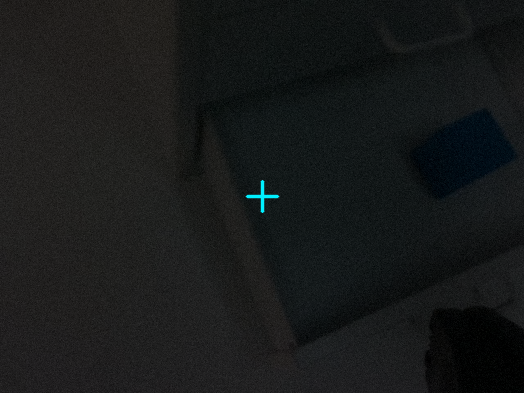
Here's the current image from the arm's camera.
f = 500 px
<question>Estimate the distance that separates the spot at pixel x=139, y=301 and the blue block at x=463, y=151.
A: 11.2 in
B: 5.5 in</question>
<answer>A</answer>
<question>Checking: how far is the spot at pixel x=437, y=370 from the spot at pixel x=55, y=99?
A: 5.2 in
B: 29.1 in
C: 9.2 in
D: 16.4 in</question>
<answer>D</answer>
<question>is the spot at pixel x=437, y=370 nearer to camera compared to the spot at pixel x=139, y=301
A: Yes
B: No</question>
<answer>A</answer>
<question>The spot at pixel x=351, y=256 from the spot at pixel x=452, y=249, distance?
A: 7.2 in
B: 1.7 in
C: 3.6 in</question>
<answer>C</answer>
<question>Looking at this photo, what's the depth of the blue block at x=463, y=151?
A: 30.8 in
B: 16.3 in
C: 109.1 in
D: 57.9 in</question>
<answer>B</answer>
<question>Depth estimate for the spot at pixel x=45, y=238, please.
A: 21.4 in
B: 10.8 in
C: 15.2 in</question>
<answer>C</answer>
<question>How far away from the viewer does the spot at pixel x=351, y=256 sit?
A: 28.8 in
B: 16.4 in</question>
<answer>B</answer>
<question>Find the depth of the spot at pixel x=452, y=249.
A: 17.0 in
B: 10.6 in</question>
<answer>A</answer>
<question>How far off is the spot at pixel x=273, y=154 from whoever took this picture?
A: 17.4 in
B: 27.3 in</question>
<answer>A</answer>
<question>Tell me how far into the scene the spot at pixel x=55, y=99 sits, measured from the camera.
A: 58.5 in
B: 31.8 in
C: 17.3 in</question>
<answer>C</answer>
